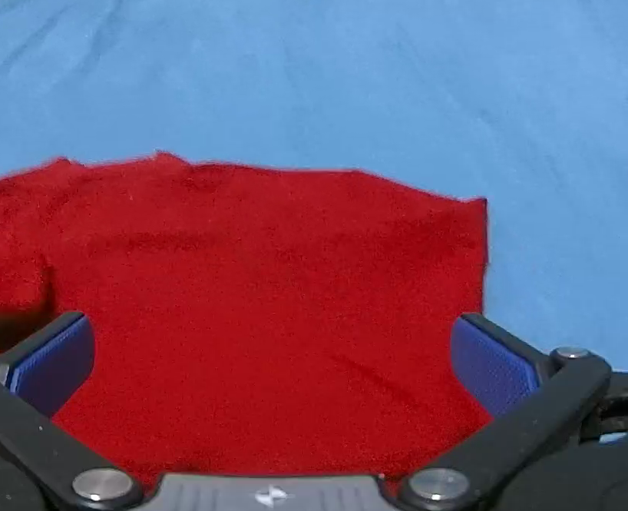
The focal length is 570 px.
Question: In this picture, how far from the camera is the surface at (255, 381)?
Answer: 21.4 cm

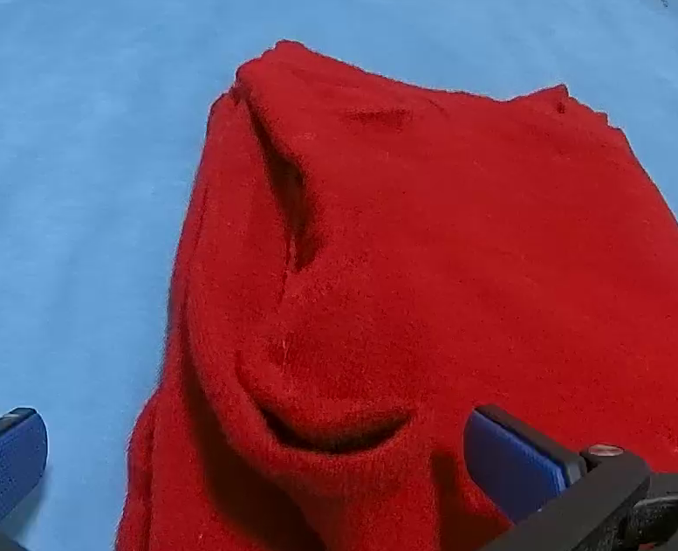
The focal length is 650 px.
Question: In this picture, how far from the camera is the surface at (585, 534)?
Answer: 7.6 cm

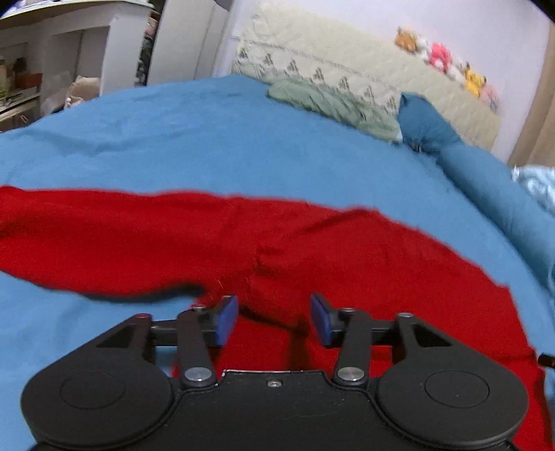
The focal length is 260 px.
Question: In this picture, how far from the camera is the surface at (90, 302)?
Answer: 13.4 cm

